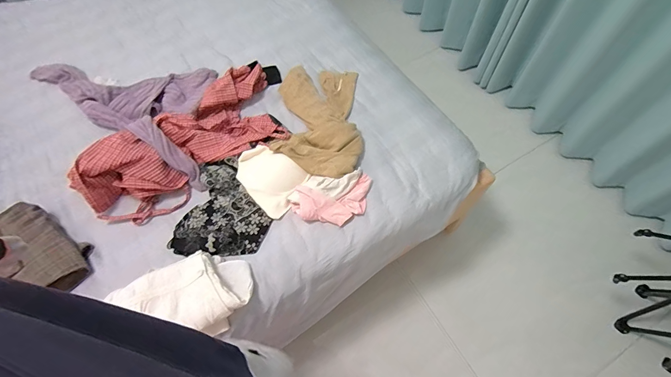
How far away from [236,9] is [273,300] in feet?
3.569

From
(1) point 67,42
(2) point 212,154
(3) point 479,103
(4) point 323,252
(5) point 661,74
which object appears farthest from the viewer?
(3) point 479,103

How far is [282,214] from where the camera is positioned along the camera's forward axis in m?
0.842

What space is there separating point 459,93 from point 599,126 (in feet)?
2.186

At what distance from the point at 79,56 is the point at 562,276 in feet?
6.488

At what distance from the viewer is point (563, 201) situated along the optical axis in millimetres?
1323

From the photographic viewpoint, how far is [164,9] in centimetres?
131.4

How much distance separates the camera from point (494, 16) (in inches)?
54.70

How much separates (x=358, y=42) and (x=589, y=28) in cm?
83.4

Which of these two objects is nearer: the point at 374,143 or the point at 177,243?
the point at 177,243

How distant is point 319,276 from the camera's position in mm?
810

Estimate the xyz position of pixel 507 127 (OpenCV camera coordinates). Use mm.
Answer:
(869, -308, 1622)

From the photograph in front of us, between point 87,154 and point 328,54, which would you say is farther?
point 328,54

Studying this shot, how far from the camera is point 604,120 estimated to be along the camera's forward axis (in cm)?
122.6

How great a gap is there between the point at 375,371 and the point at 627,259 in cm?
103.4

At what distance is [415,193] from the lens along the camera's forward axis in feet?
2.779

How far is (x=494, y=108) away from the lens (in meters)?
1.647

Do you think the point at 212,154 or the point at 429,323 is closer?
the point at 212,154

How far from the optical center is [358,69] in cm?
108.4

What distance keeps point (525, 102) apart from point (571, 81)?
23.3cm

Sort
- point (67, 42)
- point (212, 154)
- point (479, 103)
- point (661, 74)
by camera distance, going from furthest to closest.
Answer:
point (479, 103) → point (67, 42) → point (661, 74) → point (212, 154)

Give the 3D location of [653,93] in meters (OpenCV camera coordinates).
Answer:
(1.066, -0.318, 1.059)

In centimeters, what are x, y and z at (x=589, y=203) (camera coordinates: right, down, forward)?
(101.7, 6.0, 127.5)
